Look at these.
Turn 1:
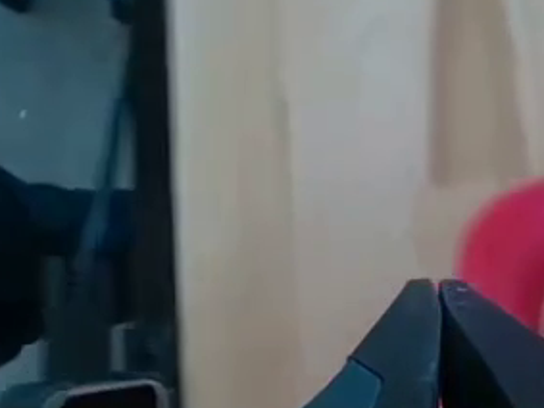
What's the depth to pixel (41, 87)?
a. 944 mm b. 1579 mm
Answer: b. 1579 mm
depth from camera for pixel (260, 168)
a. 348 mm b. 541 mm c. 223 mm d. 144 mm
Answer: c. 223 mm
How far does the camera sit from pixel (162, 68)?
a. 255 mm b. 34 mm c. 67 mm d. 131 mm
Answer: a. 255 mm
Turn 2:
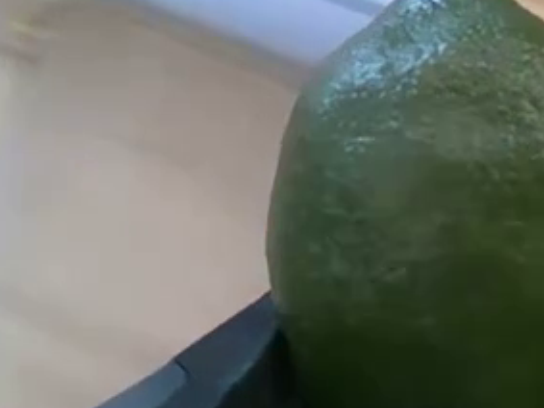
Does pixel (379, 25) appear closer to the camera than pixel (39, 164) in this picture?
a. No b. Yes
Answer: b. Yes
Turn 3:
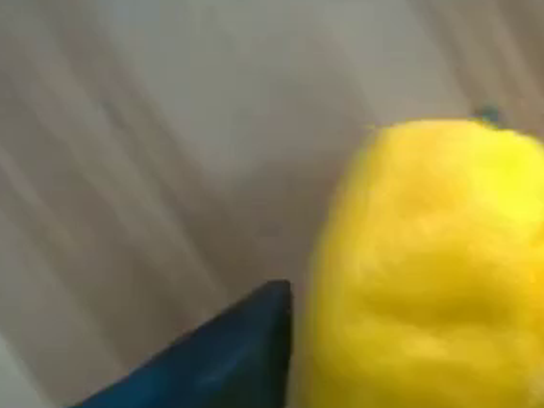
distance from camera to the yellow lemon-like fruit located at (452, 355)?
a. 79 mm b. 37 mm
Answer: a. 79 mm
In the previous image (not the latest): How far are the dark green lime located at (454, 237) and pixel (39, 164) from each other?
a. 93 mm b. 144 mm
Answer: b. 144 mm
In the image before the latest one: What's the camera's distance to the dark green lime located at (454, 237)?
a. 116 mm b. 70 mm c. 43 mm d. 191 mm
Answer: b. 70 mm
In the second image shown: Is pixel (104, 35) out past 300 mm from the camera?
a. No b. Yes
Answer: a. No
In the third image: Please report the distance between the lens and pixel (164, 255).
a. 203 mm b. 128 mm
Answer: b. 128 mm
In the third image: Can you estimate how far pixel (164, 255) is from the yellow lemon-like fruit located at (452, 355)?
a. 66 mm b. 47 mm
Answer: a. 66 mm
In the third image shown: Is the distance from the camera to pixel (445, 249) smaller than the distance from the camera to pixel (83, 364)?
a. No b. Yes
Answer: b. Yes
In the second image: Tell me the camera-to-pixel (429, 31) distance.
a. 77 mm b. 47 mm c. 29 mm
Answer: a. 77 mm
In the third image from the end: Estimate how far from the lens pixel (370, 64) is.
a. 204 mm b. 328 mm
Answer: a. 204 mm
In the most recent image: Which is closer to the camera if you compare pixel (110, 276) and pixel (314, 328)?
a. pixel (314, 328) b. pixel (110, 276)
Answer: a. pixel (314, 328)
